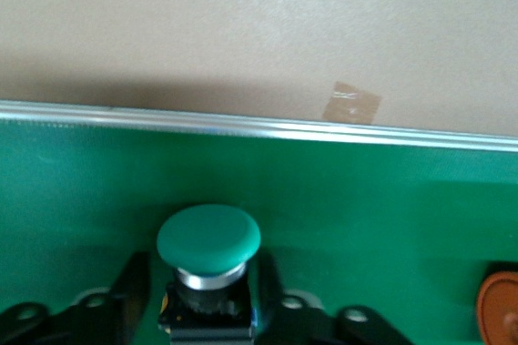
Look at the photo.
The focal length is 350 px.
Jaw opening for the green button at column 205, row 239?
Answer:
0.039 metres.
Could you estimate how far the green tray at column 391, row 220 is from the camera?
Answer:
0.155 metres.
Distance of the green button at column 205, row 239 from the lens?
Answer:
0.133 metres.
